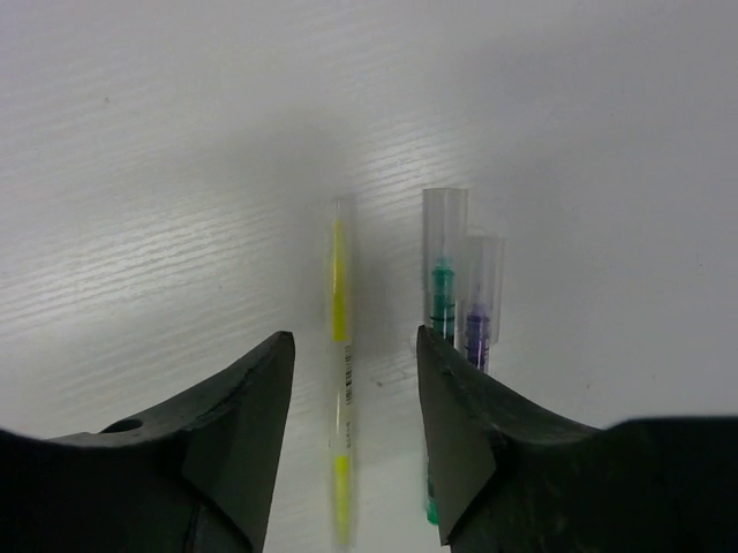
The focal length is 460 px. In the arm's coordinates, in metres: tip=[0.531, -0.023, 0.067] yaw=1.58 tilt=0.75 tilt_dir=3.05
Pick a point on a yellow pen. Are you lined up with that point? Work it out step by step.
Yellow pen: at (339, 279)
Spot straight below the gripper: (351, 320)
Gap right in the image ≈ -0.004 m
Gap up in the image ≈ 0.016 m
Image right, in the arm's axes = (cos(yaw), sin(yaw)) = (cos(1.58), sin(1.58)) = (-0.009, 1.000)
Image up, in the arm's axes = (-sin(yaw), cos(yaw)) = (-1.000, -0.009)
Move = gap right × image right + gap up × image up = -0.004 × (-0.009, 1.000) + 0.016 × (-1.000, -0.009) = (-0.016, -0.004) m
Goal = tip + move = (0.531, -0.023) + (-0.016, -0.004) = (0.515, -0.027) m
Distance to move = √((-0.016)² + (-0.004)²) = 0.016 m
Lined up (within 0.02 m)? 0.016 < 0.02, so yes
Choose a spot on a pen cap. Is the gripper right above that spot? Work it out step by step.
Pen cap: at (486, 250)
Spot straight below the gripper: (351, 320)
Gap right in the image ≈ 0.052 m
Gap up in the image ≈ 0.027 m
Image right, in the arm's axes = (cos(yaw), sin(yaw)) = (cos(1.58), sin(1.58)) = (-0.009, 1.000)
Image up, in the arm's axes = (-sin(yaw), cos(yaw)) = (-1.000, -0.009)
Move = gap right × image right + gap up × image up = 0.052 × (-0.009, 1.000) + 0.027 × (-1.000, -0.009) = (-0.027, 0.052) m
Goal = tip + move = (0.531, -0.023) + (-0.027, 0.052) = (0.504, 0.029) m
Distance to move = √((-0.027)² + 0.052²) = 0.059 m
Lined up (within 0.02 m)? 0.059 ≥ 0.02, so no
